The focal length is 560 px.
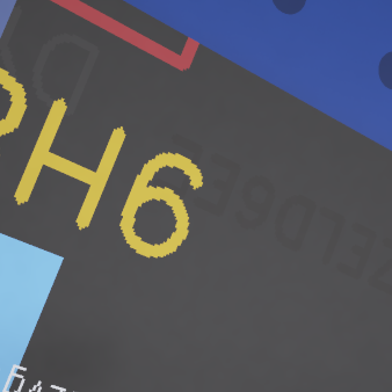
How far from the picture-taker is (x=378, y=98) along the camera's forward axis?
0.638 ft

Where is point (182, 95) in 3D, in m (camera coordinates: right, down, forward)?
(-0.004, -0.029, 0.167)

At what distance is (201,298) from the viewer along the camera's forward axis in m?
0.169

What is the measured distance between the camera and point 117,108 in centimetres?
16.0

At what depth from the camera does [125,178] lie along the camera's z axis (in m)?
0.161

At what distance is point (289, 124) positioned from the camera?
180mm

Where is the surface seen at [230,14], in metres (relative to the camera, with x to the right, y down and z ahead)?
(0.010, -0.054, 0.175)

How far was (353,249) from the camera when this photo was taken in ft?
0.617

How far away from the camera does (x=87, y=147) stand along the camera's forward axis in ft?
0.515

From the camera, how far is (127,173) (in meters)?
0.161

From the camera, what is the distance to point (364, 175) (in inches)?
7.47
